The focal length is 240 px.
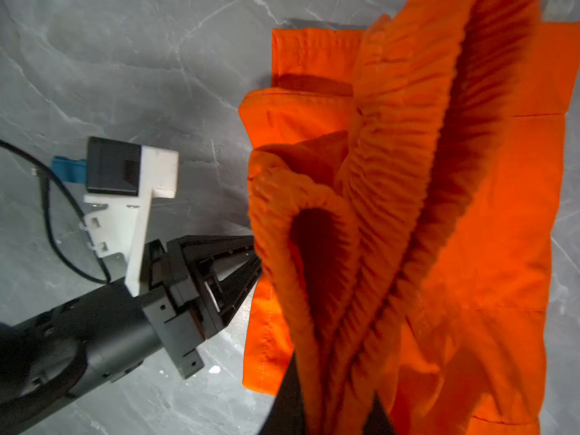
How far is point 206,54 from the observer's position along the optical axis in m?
0.236

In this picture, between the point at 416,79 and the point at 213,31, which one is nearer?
the point at 416,79

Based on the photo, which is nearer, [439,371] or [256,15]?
[439,371]

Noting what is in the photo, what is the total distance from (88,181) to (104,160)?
13mm

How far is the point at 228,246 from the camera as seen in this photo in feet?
0.669

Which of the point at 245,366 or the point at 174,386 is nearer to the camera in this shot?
the point at 245,366

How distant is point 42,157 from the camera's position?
0.293 meters

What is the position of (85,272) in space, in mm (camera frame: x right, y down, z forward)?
(-219, 56, 303)

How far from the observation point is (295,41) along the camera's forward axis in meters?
0.211

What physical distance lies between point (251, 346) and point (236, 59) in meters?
0.255

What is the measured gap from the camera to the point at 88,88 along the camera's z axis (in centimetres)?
26.9

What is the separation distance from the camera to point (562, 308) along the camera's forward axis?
0.628 ft

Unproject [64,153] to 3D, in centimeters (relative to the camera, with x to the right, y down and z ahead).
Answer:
(-22.8, -6.2, 28.6)

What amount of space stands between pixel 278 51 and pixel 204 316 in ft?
0.699

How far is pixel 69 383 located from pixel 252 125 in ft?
0.624

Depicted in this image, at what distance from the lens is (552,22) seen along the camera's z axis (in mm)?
163

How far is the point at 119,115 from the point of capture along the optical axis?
0.266 m
